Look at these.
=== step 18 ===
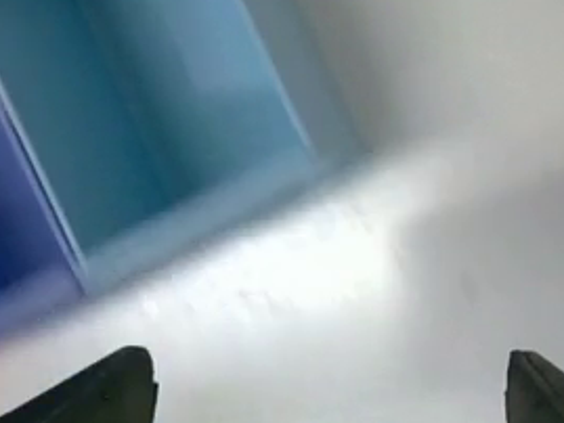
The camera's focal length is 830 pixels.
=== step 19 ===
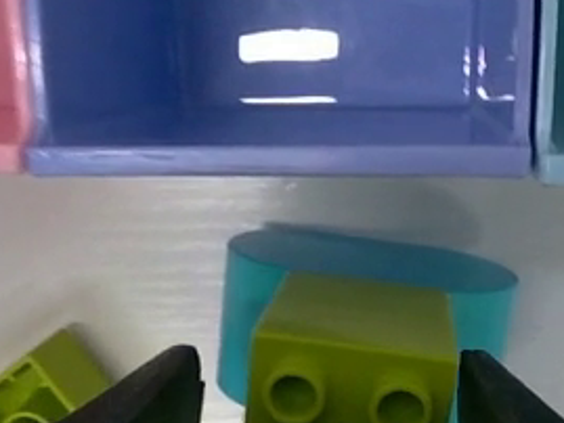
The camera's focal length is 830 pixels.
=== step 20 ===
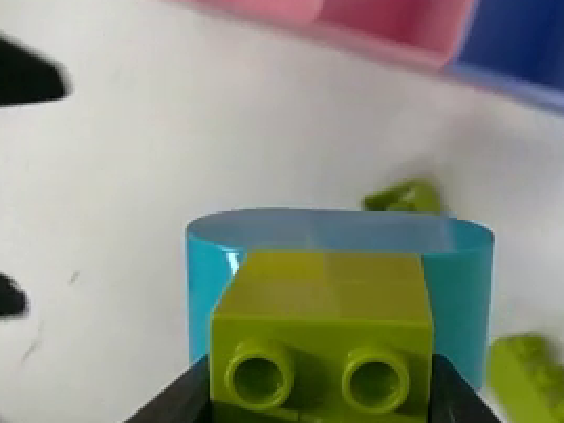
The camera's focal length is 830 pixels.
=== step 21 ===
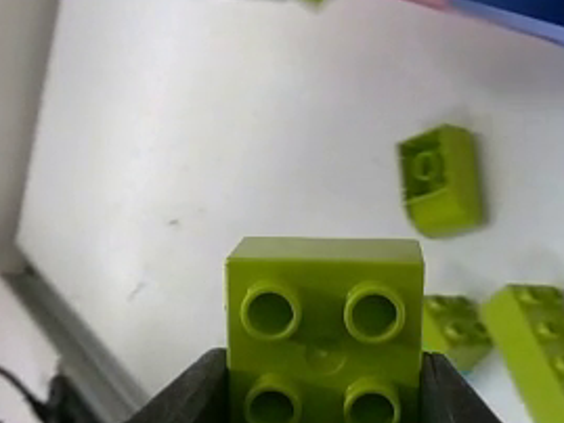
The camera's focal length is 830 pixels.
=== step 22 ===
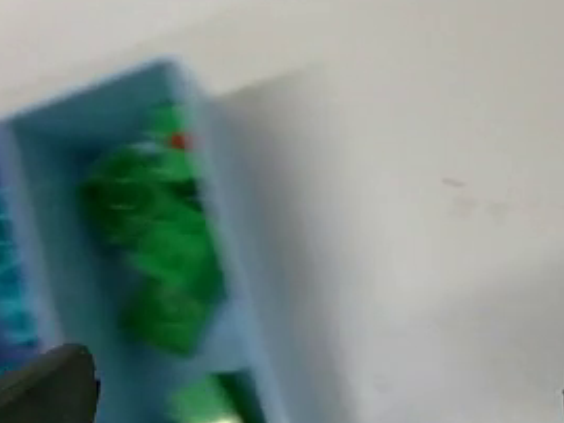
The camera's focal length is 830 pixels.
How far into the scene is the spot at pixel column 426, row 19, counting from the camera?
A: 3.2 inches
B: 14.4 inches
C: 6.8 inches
B
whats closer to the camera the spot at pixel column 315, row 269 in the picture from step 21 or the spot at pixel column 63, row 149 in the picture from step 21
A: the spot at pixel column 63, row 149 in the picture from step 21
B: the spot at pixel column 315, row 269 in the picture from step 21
B
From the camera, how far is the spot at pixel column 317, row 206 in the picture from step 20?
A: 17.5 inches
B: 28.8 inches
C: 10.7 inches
A
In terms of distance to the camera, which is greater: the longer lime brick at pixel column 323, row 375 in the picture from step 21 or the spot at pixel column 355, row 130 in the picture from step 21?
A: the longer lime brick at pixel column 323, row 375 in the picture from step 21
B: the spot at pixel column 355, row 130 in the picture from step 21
B
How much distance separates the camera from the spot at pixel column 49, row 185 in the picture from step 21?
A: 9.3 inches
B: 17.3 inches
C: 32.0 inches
C
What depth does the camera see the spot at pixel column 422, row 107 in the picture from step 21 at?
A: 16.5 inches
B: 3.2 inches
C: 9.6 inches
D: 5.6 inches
A
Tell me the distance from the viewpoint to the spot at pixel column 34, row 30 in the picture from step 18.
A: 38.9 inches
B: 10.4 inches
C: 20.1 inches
B
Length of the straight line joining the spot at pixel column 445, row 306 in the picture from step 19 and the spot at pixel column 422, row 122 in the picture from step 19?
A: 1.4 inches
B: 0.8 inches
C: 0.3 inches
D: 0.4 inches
A
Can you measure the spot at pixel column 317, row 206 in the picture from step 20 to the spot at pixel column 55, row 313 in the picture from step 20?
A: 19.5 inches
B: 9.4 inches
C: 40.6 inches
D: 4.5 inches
B
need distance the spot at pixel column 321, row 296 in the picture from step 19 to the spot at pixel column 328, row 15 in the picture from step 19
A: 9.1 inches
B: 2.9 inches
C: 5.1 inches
B
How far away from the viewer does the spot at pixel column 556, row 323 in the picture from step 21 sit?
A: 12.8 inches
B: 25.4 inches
A
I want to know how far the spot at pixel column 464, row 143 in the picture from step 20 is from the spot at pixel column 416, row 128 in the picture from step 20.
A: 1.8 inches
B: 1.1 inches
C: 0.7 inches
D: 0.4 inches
B
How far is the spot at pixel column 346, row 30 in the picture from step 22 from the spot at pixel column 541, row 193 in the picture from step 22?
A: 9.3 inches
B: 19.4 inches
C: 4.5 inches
C
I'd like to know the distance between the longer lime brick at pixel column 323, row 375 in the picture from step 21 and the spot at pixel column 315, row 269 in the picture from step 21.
0.7 inches
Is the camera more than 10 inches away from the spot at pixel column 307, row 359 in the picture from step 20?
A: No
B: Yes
A
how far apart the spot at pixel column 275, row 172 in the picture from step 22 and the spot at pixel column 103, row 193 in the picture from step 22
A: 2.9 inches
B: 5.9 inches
A
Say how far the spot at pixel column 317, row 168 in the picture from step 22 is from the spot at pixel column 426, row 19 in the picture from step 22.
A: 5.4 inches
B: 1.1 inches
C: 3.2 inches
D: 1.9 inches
C
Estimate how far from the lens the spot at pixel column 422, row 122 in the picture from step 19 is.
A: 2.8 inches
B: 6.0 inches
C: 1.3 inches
B
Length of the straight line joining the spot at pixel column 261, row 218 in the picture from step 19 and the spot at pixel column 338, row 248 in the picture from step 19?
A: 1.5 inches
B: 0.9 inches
B
